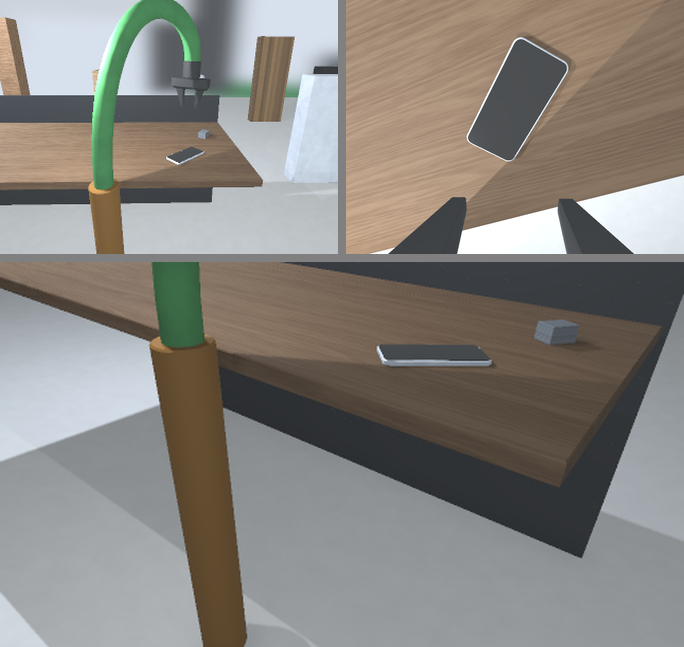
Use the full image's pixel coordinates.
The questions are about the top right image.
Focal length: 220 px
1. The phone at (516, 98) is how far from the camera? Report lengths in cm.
28.9cm
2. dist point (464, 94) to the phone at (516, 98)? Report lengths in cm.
7.1cm
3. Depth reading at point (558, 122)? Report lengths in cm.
30.7cm
